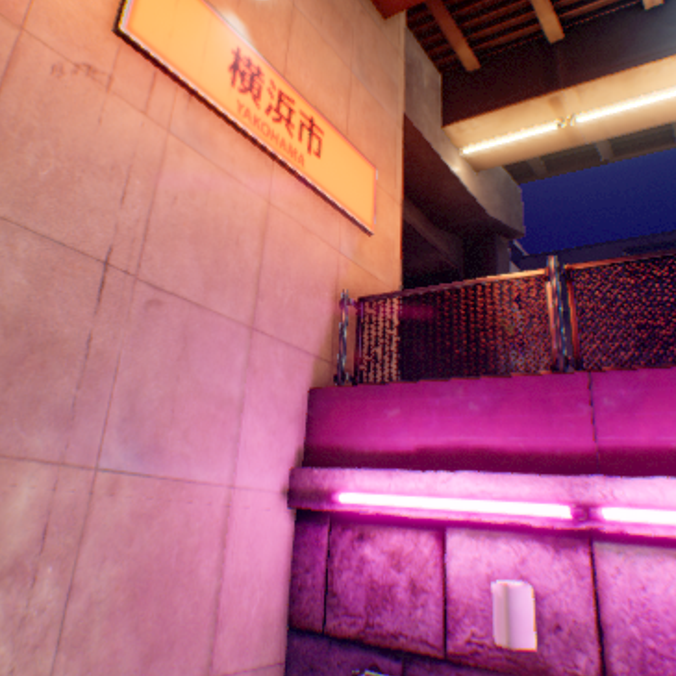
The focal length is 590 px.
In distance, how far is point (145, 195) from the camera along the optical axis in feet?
16.5

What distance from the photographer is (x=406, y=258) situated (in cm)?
1602

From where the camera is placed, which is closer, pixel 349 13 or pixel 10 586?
pixel 10 586

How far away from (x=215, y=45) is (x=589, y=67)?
8412mm

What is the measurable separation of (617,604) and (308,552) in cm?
279

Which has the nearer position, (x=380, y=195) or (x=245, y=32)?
(x=245, y=32)

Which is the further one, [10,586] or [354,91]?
[354,91]

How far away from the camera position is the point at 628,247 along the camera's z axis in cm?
2566

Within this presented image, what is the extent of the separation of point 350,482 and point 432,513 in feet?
2.88

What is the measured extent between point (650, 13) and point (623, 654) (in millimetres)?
10987

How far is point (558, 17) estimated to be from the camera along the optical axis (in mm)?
11304

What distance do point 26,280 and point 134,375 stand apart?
1.15m

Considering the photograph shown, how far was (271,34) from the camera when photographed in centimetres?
684

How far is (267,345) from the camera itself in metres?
6.29

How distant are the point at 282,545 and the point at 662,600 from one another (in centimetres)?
329

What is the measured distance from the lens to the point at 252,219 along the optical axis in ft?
20.5

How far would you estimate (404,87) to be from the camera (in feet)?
36.5

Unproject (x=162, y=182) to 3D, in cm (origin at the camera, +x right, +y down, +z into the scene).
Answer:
(-161, -144, 519)

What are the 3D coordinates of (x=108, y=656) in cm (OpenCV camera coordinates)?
(-164, 221, 450)

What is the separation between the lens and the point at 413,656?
18.1ft

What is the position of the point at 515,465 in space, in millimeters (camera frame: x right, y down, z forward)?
(1528, 1058, 5435)

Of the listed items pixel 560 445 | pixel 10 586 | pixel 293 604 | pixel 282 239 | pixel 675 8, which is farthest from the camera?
pixel 675 8

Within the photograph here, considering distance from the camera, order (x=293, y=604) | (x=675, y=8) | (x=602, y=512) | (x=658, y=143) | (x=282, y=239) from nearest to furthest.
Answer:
(x=602, y=512)
(x=293, y=604)
(x=282, y=239)
(x=675, y=8)
(x=658, y=143)
